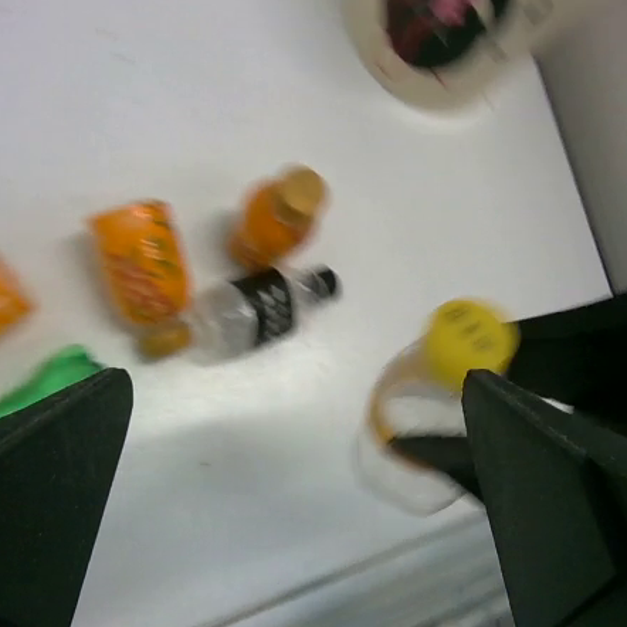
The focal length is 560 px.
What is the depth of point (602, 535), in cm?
7.7
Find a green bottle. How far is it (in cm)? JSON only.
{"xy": [73, 365], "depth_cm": 38.8}
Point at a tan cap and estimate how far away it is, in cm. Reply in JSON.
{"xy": [166, 339], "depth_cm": 42.5}
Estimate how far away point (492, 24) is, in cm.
50.2
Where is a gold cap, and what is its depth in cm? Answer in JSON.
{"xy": [302, 187], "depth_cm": 41.2}
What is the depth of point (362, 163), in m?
0.582
